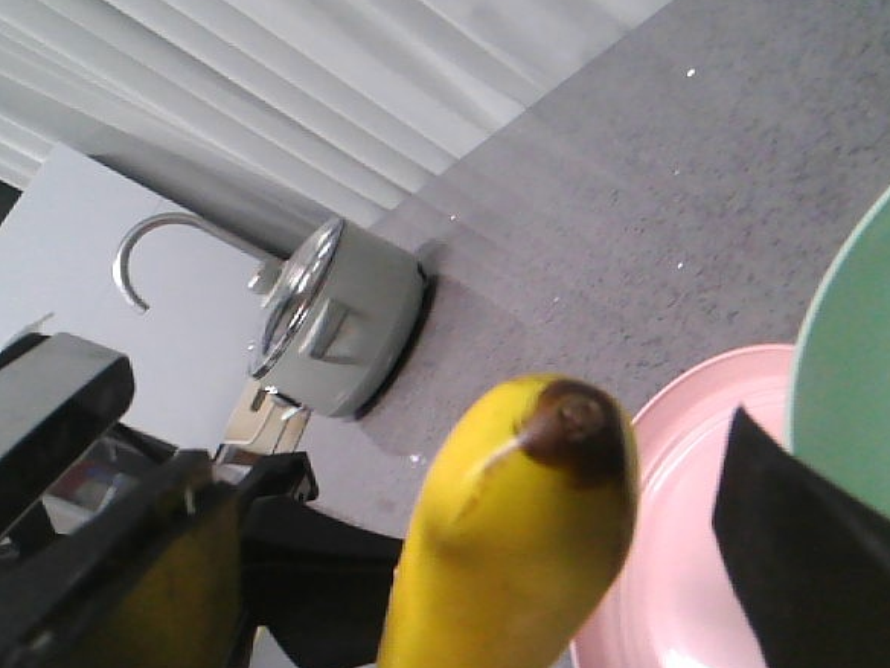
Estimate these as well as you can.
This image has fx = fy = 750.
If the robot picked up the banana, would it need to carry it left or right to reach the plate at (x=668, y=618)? right
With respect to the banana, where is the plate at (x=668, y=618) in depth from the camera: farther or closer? farther
